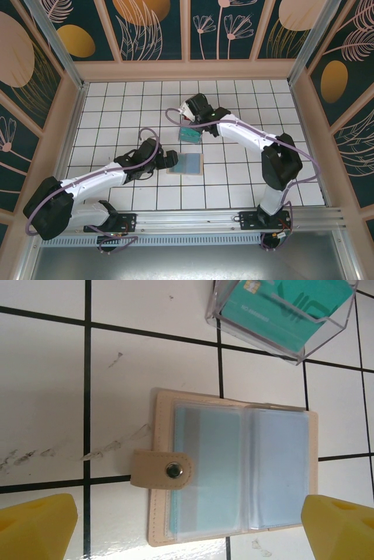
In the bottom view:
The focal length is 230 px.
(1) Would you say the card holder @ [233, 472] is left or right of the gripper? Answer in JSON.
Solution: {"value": "right"}
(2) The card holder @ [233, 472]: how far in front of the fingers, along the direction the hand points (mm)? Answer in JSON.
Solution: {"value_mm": 71}
